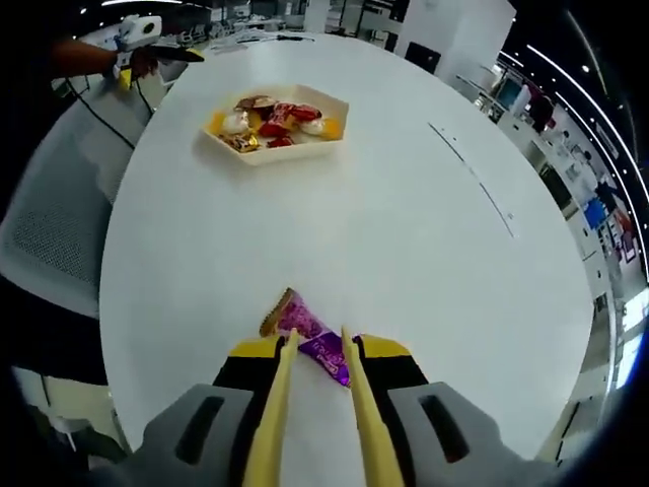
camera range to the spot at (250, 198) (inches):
8.2
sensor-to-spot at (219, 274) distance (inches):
6.6
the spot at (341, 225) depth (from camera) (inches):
8.2
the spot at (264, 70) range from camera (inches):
16.3
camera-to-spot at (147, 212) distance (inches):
7.2
